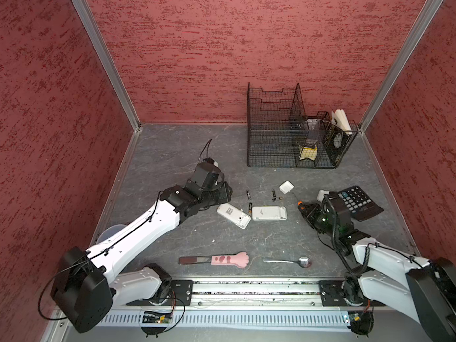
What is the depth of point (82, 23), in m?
0.849
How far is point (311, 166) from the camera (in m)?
1.070
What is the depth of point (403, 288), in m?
0.529
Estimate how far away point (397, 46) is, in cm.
95.1
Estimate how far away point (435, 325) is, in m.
0.435
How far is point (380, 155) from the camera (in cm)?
114.0
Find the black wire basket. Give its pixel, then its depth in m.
(280, 134), 1.205 m
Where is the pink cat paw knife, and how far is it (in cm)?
(241, 260), 79.6 cm
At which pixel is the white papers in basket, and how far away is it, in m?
(338, 117), 0.998 m
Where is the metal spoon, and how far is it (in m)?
(305, 262), 0.794 m
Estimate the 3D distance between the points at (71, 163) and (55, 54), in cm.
34.5
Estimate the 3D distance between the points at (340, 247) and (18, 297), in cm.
85.2
